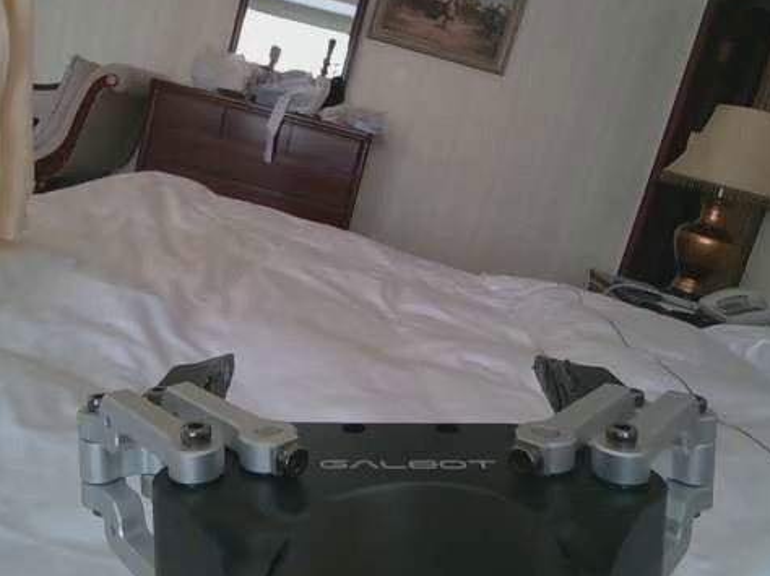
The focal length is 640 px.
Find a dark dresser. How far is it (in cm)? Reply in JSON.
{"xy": [205, 137], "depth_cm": 328.3}
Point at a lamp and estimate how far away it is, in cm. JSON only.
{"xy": [731, 161], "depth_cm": 221.1}
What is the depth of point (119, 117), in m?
3.351
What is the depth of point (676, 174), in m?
2.370
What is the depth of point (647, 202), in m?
3.552
